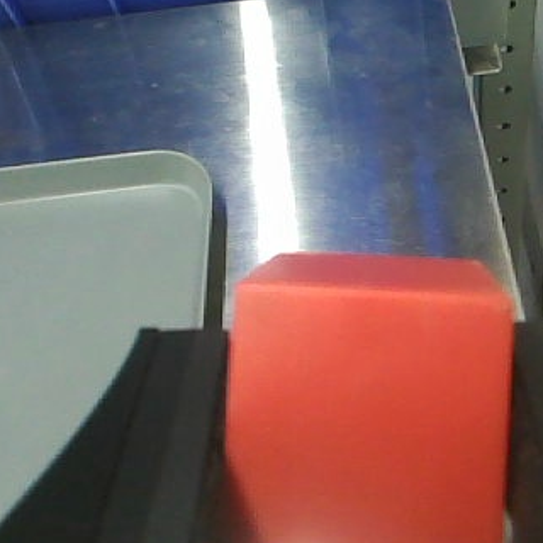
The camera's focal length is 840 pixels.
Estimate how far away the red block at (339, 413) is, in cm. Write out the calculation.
Actual size ≈ 3.2 cm
Edges: (226, 408), (509, 421)
Size in the image = √((509 - 226)² + (421 - 408)²) = 283 px
Depth = focal length · actual size / size in the image = 840 · 3.2 / 283 = 9.5 cm
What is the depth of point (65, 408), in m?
0.35
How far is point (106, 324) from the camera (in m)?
0.37
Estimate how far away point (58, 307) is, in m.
0.38
